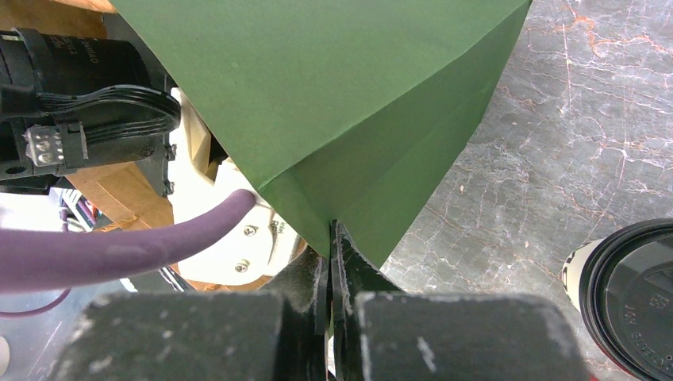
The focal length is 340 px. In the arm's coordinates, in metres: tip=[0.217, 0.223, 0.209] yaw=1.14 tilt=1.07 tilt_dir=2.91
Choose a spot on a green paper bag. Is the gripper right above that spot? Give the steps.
Green paper bag: at (337, 89)
Spot straight below the gripper: (331, 230)
Offset right in the picture ≈ 0.014 m
Offset up in the picture ≈ 0.051 m
Picture right, in the arm's axes = (cos(yaw), sin(yaw)) = (cos(1.14), sin(1.14)) = (0.418, 0.909)
Picture up, in the arm's axes = (-sin(yaw), cos(yaw)) = (-0.909, 0.418)
Move = offset right × picture right + offset up × picture up = 0.014 × (0.418, 0.909) + 0.051 × (-0.909, 0.418) = (-0.041, 0.034) m
Target = tip + move = (0.217, 0.223) + (-0.041, 0.034) = (0.176, 0.257) m
Distance to move = √((-0.041)² + 0.034²) = 0.053 m
Lined up (within 0.02 m)? 0.053 ≥ 0.02, so no
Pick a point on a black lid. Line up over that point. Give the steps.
Black lid: at (634, 285)
Spot straight below the gripper: (331, 230)
Offset right in the picture ≈ 0.136 m
Offset up in the picture ≈ -0.028 m
Picture right, in the arm's axes = (cos(yaw), sin(yaw)) = (cos(1.14), sin(1.14)) = (0.418, 0.909)
Picture up, in the arm's axes = (-sin(yaw), cos(yaw)) = (-0.909, 0.418)
Move = offset right × picture right + offset up × picture up = 0.136 × (0.418, 0.909) + (-0.028) × (-0.909, 0.418) = (0.082, 0.112) m
Target = tip + move = (0.217, 0.223) + (0.082, 0.112) = (0.299, 0.335) m
Distance to move = √(0.082² + 0.112²) = 0.139 m
Already lined up (within 0.02 m)? 0.139 ≥ 0.02, so no
